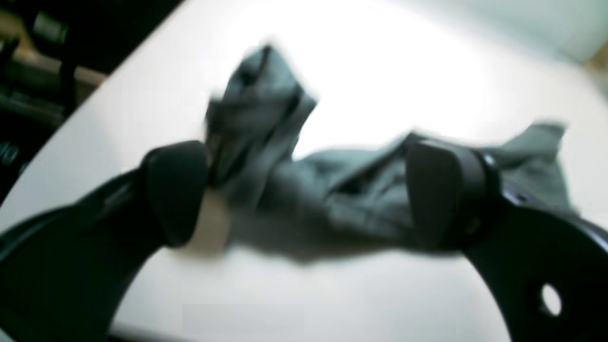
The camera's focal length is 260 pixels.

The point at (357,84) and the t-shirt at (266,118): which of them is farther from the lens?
the point at (357,84)
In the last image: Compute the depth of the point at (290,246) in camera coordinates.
approx. 25.9 centimetres
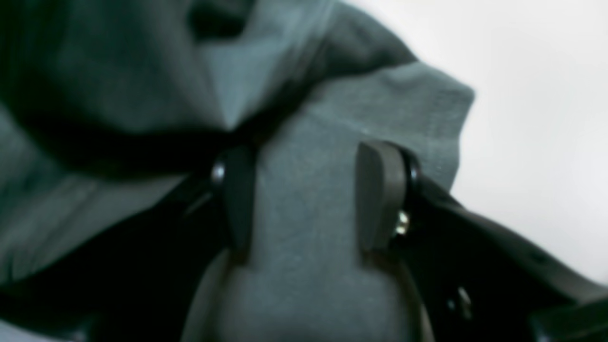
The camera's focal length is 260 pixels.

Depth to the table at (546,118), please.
approx. 12.2 centimetres
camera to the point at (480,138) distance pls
approx. 12.0 centimetres
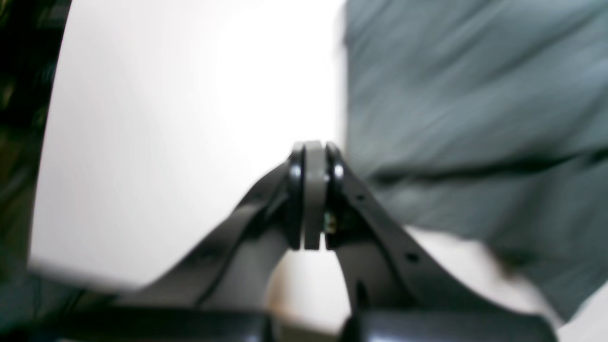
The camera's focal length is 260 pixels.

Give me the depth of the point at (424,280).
approx. 5.6 centimetres
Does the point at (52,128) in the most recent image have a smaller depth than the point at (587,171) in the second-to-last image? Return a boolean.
false
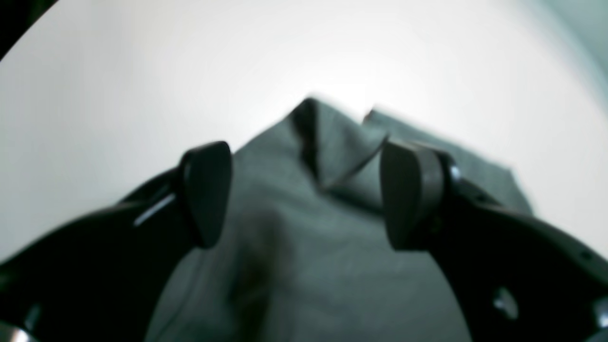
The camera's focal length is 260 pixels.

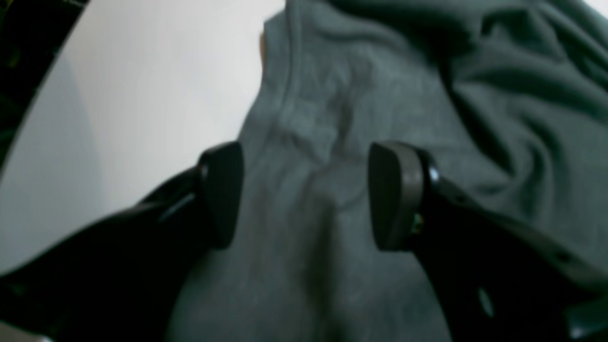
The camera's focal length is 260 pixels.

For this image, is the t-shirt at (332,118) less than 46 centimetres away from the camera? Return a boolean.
true
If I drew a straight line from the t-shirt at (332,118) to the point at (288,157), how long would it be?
approx. 4.9 centimetres
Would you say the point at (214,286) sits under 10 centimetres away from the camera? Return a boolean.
false
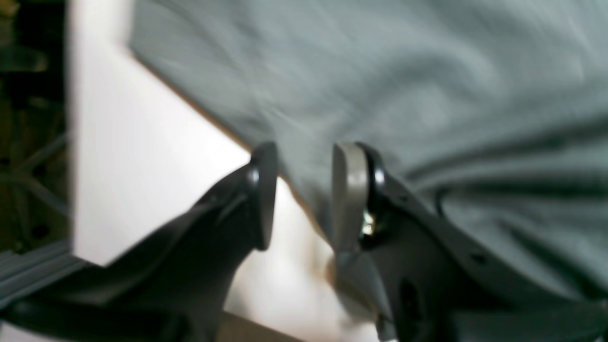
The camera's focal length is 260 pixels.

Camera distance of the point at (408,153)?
approx. 17.1 centimetres
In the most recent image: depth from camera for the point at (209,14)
approx. 18.9 centimetres
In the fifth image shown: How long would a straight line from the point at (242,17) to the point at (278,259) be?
approx. 19.5 centimetres
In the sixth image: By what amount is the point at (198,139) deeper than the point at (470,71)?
approx. 3.6 centimetres
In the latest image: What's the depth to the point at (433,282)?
approx. 6.6 centimetres
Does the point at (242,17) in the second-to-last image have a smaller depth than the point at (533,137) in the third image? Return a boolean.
false
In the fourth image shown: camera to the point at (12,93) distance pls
approx. 15.1 centimetres
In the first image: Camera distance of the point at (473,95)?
approx. 47.3 centimetres
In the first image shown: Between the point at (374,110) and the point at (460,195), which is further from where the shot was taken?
the point at (374,110)
